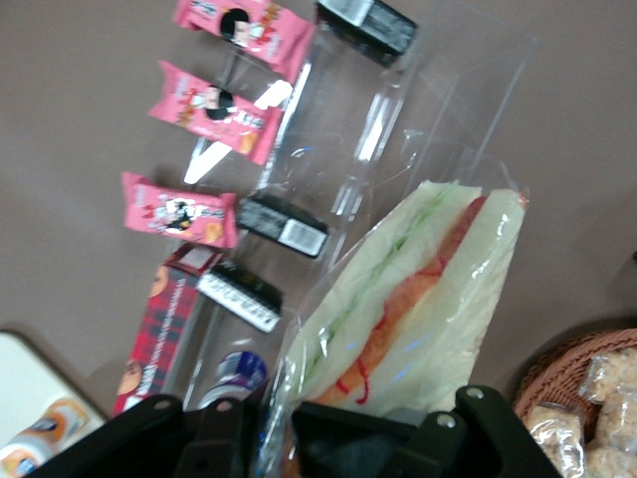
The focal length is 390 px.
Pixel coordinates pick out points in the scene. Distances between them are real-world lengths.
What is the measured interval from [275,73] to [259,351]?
318 millimetres

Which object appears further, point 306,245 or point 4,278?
point 4,278

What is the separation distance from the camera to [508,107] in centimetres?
42.4

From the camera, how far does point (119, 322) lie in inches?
19.05

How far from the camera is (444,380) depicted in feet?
0.405

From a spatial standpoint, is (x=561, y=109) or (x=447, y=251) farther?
(x=561, y=109)

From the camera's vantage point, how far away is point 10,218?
45.2cm

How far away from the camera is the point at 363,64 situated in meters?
0.412

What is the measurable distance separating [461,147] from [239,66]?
0.263 metres

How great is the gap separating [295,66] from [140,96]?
18.4 cm

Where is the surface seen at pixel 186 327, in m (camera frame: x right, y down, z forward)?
(-0.131, 0.084, 0.367)

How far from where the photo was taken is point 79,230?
457 mm

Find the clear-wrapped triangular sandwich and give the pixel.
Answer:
[418, 289]

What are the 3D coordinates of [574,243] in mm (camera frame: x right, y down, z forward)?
(305, 5, 460)

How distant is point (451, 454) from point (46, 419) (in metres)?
0.563

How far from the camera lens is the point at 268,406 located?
11.0 cm

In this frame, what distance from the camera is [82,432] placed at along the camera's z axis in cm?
50.7

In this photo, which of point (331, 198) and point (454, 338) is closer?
point (454, 338)
